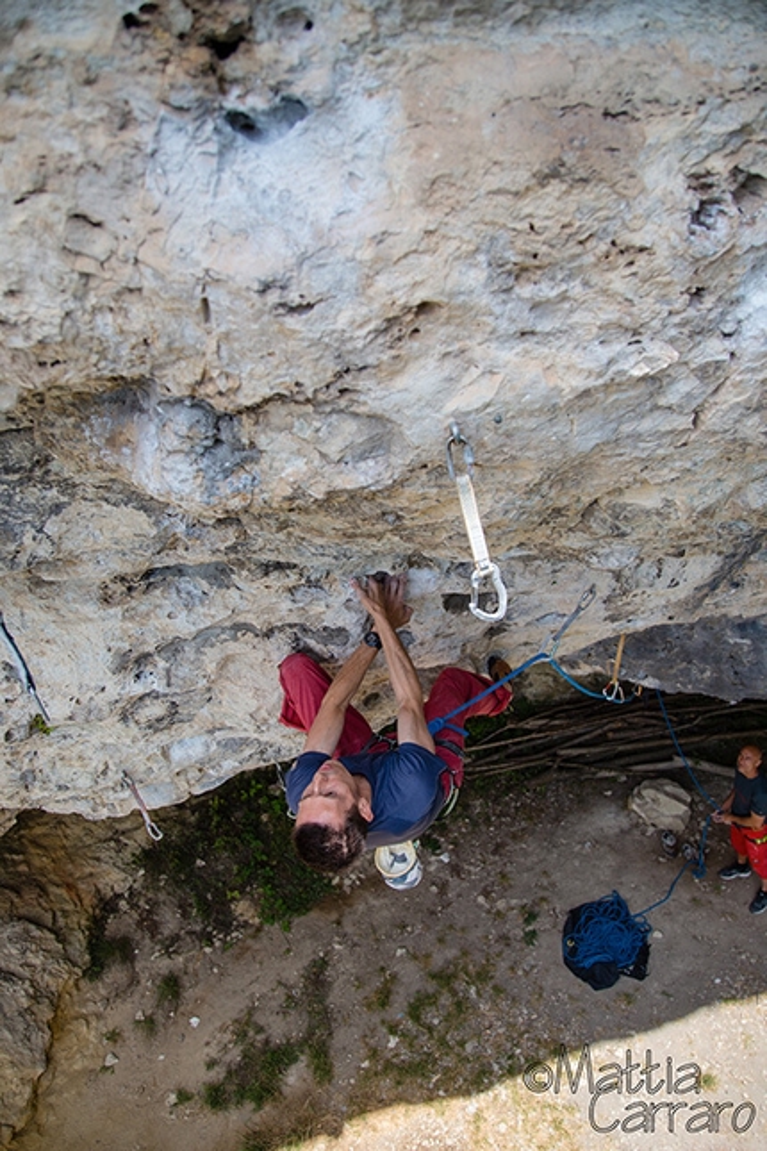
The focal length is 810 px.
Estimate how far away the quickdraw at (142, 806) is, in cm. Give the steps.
Edges: (122, 772), (160, 841)
Real size ~ 40.2 cm
Size in pixels = sqrt((160 - 122)**2 + (841 - 772)**2) = 79 px
Distance from the camera = focal length * real size / size in pixels = 810 * 40.2 / 79 = 412.2 cm
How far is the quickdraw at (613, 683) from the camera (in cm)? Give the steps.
Edges: (620, 634), (620, 703)
Real size ~ 36.0 cm
Size in pixels = 703 - 634 = 69 px
Distance from the camera = focal length * real size / size in pixels = 810 * 36.0 / 69 = 422.6 cm
